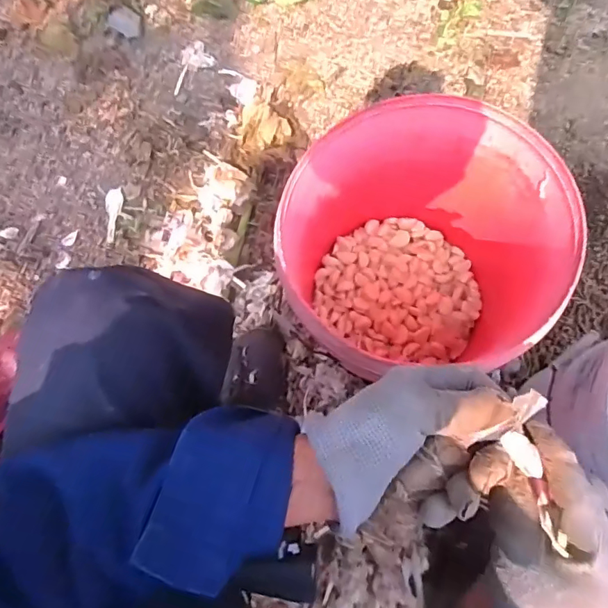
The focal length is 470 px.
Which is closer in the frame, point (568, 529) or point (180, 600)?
point (568, 529)

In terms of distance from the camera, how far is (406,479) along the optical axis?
302 millimetres

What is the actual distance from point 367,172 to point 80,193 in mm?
570

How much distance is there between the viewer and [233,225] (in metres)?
0.849

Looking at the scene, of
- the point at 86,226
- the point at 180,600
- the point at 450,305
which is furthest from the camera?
the point at 86,226

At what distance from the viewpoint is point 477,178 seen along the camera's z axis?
1.960 feet

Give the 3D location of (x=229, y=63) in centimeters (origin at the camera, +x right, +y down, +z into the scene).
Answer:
(-15.3, -49.8, 95.2)

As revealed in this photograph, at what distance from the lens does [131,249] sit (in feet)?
2.763

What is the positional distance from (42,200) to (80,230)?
9.7 centimetres

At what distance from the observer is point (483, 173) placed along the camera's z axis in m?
0.582

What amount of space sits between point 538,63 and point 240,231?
713mm

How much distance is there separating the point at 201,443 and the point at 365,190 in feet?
1.475

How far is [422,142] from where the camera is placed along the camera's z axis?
569 millimetres

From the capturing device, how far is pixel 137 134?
0.897 meters

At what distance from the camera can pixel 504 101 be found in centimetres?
92.8

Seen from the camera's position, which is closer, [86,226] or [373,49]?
[86,226]

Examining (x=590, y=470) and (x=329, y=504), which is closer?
(x=329, y=504)

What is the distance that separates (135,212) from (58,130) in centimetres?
25.2

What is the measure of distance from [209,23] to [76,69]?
0.947ft

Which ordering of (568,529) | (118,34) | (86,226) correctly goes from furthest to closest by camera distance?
(118,34)
(86,226)
(568,529)

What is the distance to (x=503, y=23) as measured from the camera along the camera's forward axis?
0.973m

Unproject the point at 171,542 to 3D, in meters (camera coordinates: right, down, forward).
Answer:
(-0.078, 0.139, 0.287)

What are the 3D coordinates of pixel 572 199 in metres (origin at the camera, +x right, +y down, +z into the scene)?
(0.270, -0.106, 0.465)
